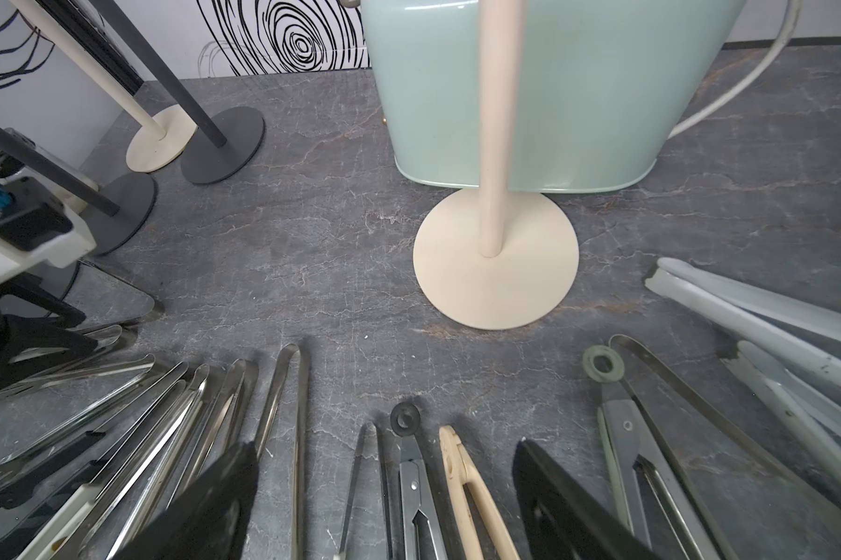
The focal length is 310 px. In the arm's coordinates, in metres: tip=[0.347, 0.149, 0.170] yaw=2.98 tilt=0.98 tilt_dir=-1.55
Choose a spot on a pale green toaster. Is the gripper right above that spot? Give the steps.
Pale green toaster: at (618, 59)
Where the gripper would land: (440, 457)
Gap right in the image ≈ 0.128 m
Gap up in the image ≈ 0.189 m
Image right, in the arm's axes = (cos(yaw), sin(yaw)) = (cos(2.98), sin(2.98)) = (-0.987, 0.161)
Image up, in the arm's axes = (-sin(yaw), cos(yaw)) = (-0.161, -0.987)
Move = gap right × image right + gap up × image up = 0.128 × (-0.987, 0.161) + 0.189 × (-0.161, -0.987) = (-0.157, -0.166) m
Goal = tip + move = (0.347, 0.149) + (-0.157, -0.166) = (0.190, -0.017) m
Distance to move = √((-0.157)² + (-0.166)²) = 0.228 m
Lined up (within 0.02 m)? 0.228 ≥ 0.02, so no
